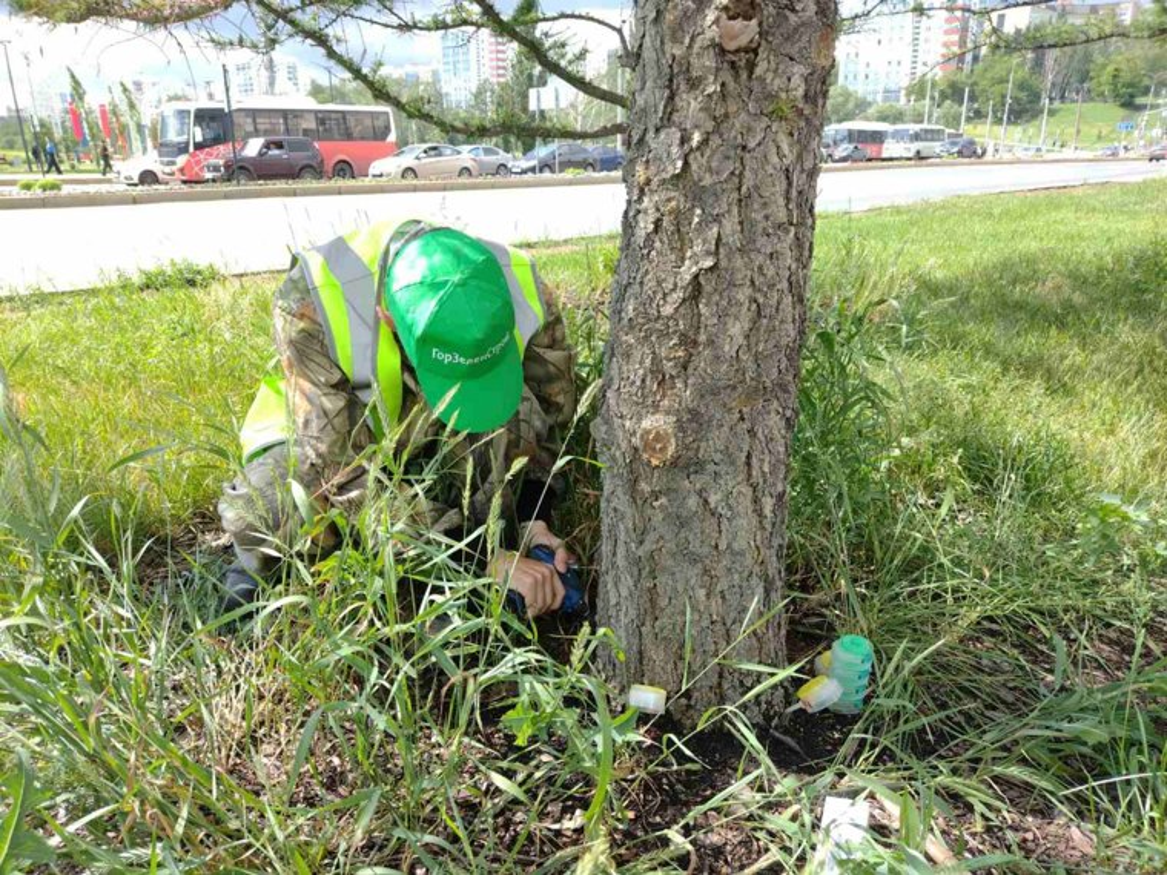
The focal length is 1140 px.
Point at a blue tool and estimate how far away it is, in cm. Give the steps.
Position in the image: (568, 587)
Edge pixels: (509, 590), (585, 597)
Span in pixels = sqrt((585 - 509)^2 + (597 - 590)^2) = 76 px
True span: about 9.9 cm
Depth = focal length * true span / span in pixels = 1140 * 9.9 / 76 = 148.5 cm
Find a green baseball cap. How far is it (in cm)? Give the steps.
Position in the image: (456, 327)
Edge pixels: (426, 232), (490, 430)
Span in pixels = sqrt((490 - 426)^2 + (430 - 232)^2) = 208 px
True span: about 24.5 cm
Depth = focal length * true span / span in pixels = 1140 * 24.5 / 208 = 134.3 cm
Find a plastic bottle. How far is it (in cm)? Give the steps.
Position in the image: (851, 671)
Edge pixels: (848, 713), (854, 636)
Span in pixels = sqrt((854 - 848)^2 + (713 - 636)^2) = 77 px
True span: about 8.7 cm
Depth = focal length * true span / span in pixels = 1140 * 8.7 / 77 = 128.8 cm
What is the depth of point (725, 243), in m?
1.15
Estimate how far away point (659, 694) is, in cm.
126.1
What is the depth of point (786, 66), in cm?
110.1
